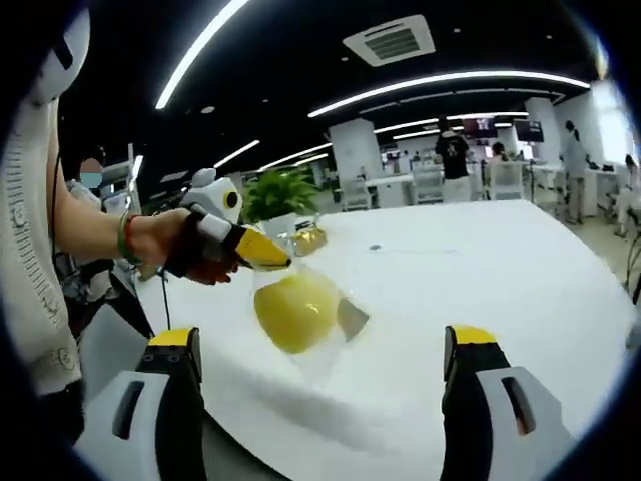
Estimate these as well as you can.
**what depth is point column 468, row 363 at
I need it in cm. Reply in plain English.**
Measured from the camera, point column 468, row 363 is 6.1 cm away.

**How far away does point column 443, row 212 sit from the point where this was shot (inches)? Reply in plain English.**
The distance between the lens and point column 443, row 212 is 33.0 in.

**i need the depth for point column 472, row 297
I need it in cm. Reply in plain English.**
The depth of point column 472, row 297 is 29.6 cm.

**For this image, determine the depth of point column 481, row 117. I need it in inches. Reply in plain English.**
Point column 481, row 117 is at a depth of 86.7 in.

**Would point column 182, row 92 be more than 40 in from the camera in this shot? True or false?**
True.

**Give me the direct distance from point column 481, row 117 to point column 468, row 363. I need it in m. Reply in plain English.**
The straight-line distance between point column 481, row 117 and point column 468, row 363 is 3.777 m.

